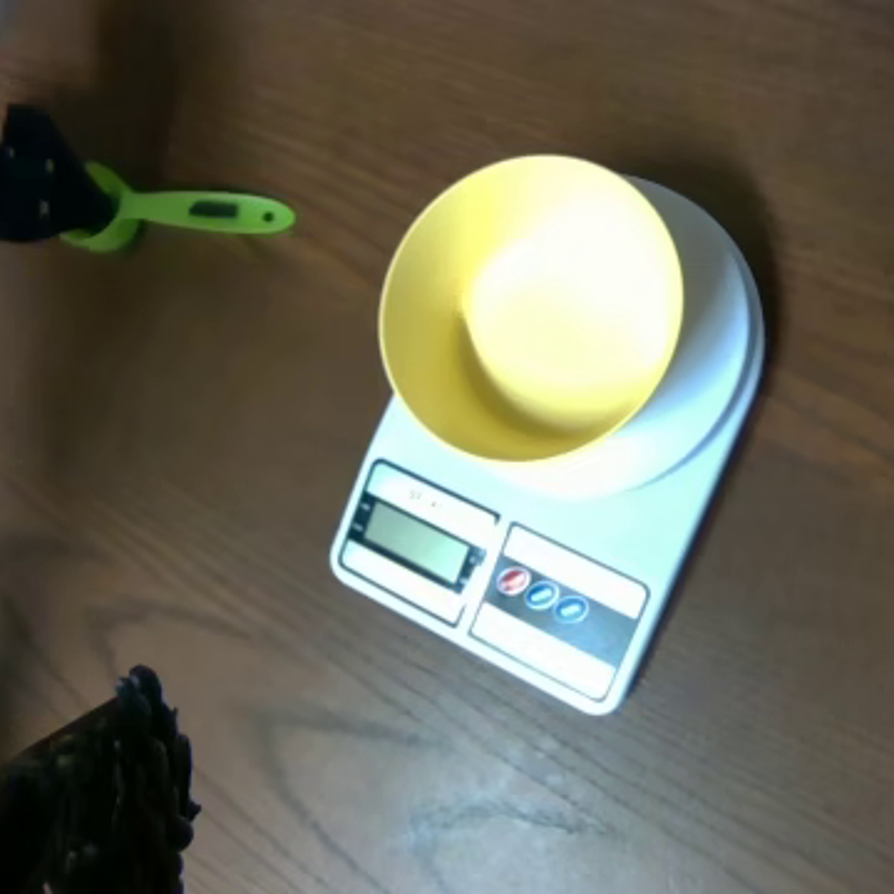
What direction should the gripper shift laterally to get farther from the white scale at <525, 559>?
Right

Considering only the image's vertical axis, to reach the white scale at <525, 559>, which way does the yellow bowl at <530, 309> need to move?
Down

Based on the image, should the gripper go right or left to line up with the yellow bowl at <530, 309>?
Left

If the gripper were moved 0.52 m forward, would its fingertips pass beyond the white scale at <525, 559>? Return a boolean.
True

